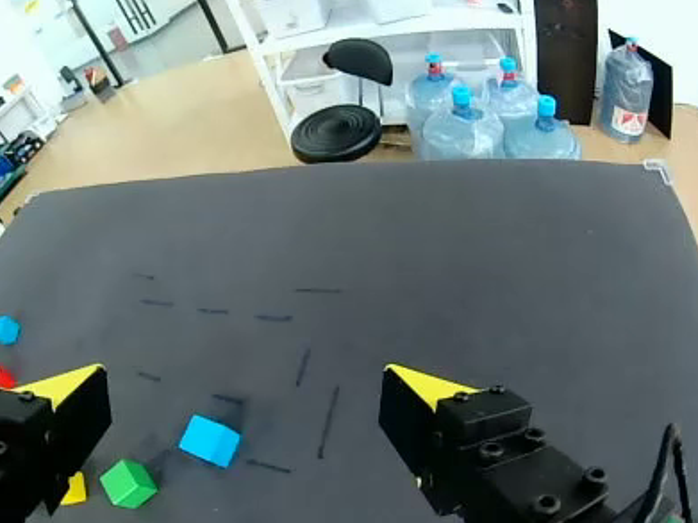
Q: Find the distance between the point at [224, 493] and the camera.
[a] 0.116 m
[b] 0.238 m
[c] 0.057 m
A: b
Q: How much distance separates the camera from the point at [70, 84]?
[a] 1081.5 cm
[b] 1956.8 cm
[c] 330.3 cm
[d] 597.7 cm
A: c
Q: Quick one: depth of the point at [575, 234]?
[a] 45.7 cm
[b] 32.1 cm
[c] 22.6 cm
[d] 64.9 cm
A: b
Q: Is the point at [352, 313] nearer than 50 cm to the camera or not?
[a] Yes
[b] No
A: a
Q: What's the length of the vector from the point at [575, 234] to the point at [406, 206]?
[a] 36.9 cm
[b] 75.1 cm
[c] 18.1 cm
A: c
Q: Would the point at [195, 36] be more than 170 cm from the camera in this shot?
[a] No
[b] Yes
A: b
